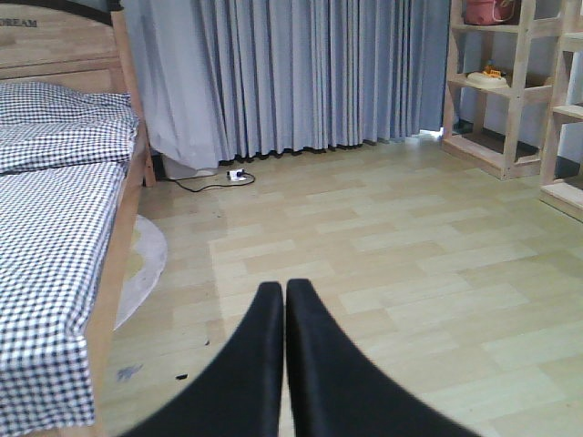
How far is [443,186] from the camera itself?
8.087 feet

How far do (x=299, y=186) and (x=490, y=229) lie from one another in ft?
3.401

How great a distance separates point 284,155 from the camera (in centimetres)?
313.8

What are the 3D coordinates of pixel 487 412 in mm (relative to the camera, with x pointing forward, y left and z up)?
(1147, -520, -544)

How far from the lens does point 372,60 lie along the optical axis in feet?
9.800

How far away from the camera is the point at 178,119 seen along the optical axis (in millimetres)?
2680

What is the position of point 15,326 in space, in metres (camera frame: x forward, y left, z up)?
(0.804, 0.470, -0.228)

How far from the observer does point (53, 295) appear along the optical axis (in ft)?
2.975

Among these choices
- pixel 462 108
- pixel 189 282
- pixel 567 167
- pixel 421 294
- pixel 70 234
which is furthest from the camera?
pixel 462 108

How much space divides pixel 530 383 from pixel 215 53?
2333mm

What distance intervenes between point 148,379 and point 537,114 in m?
2.424

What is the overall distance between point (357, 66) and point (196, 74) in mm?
1057

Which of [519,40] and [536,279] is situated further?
[519,40]

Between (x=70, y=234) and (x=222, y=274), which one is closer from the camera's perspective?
(x=70, y=234)

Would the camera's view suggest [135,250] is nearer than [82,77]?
Yes

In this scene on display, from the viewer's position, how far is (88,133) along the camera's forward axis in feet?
5.891

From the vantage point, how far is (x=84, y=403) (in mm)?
839

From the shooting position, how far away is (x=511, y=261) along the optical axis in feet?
5.769

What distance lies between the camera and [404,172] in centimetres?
269.3

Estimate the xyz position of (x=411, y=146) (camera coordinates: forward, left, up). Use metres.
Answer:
(3.142, -0.901, 0.360)

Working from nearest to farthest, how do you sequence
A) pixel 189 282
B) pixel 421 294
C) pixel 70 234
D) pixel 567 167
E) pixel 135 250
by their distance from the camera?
pixel 70 234
pixel 421 294
pixel 189 282
pixel 135 250
pixel 567 167

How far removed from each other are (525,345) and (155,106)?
2206 millimetres

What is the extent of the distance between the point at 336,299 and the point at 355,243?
408 mm
